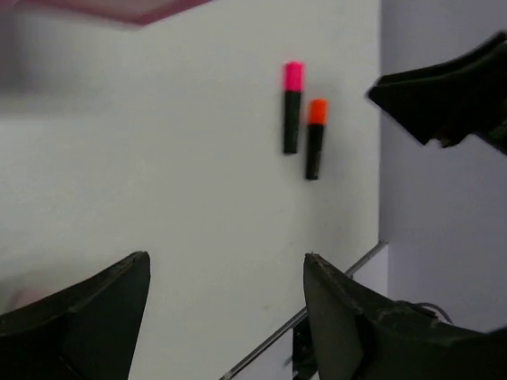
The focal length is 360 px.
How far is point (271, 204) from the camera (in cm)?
42.3
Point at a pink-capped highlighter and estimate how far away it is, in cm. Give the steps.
Position in the image: (293, 85)
Edges: (293, 61), (293, 153)
Size in pixels = 153 - 61 = 92 px
Physical size ≈ 10.4 cm
Distance from the camera = focal length * physical size / size in pixels = 360 * 10.4 / 92 = 40.7 cm
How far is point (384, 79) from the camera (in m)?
0.382
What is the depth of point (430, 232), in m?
0.709
